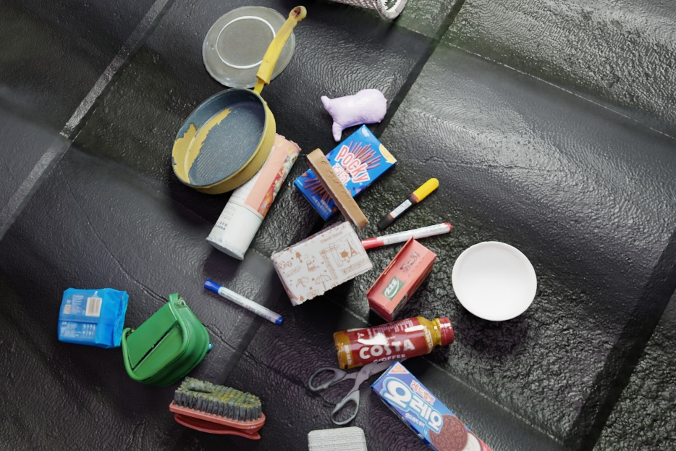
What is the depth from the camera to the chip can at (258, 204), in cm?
112.2
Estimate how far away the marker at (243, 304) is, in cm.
109.5
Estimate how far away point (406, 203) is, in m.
1.089
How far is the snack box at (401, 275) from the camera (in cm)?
100.2
